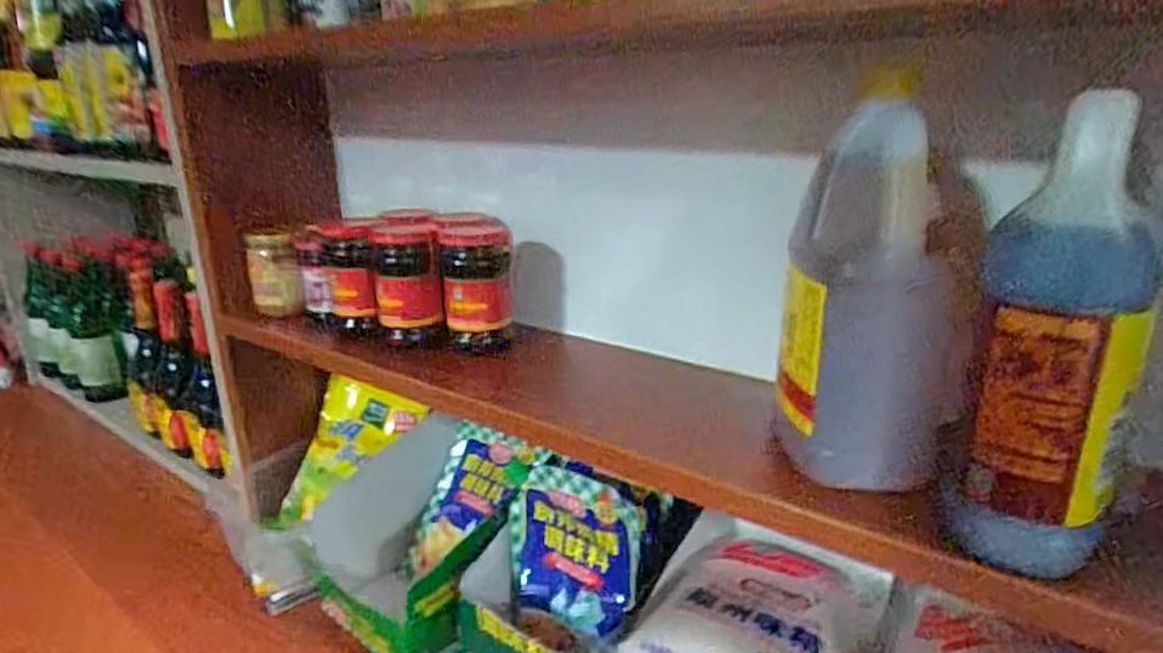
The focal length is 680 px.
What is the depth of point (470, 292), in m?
0.588
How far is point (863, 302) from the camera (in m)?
0.349
